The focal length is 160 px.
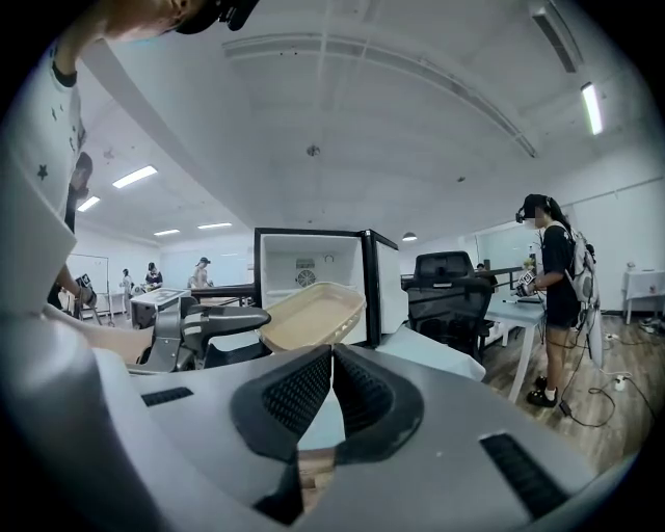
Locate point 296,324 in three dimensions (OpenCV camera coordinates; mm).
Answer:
(-52, 78, 207)

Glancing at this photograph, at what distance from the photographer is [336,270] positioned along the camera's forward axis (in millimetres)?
775

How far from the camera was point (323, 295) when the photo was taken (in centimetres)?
27.1

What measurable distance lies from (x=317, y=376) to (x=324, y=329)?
0.114 m

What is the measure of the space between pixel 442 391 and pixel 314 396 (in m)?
0.072

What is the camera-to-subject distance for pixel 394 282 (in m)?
0.702

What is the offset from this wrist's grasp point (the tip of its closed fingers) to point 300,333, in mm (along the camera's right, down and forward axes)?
(-36, 31, 86)

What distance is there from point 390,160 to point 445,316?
3.378 meters

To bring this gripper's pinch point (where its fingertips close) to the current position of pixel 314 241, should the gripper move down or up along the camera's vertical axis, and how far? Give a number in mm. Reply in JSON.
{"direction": "up", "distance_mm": 154}

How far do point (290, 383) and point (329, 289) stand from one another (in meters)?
0.211

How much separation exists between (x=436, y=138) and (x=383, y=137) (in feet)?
3.580

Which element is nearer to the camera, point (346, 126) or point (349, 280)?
point (349, 280)

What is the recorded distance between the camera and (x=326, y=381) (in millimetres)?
96

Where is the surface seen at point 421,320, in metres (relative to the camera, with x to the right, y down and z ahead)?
(0.549, 0.328, 0.891)

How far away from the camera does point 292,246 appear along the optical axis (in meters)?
0.609

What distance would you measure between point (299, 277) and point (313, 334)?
53.0 centimetres

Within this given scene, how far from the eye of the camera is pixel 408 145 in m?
2.484

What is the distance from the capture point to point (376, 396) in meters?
0.062

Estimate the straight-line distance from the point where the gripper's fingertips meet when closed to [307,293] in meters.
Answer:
0.156

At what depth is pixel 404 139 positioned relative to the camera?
235.7cm

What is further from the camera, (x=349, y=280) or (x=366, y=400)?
(x=349, y=280)

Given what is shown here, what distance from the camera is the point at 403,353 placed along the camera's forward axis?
1.631 feet

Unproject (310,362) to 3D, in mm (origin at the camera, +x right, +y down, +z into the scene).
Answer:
(-14, 53, 81)

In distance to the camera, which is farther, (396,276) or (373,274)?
(396,276)

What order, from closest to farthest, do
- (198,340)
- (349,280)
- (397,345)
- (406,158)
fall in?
1. (198,340)
2. (397,345)
3. (349,280)
4. (406,158)

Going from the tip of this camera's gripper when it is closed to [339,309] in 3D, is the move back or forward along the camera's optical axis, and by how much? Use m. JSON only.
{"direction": "forward", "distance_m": 0.133}

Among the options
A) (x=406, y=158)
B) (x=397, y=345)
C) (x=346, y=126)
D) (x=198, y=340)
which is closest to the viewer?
(x=198, y=340)
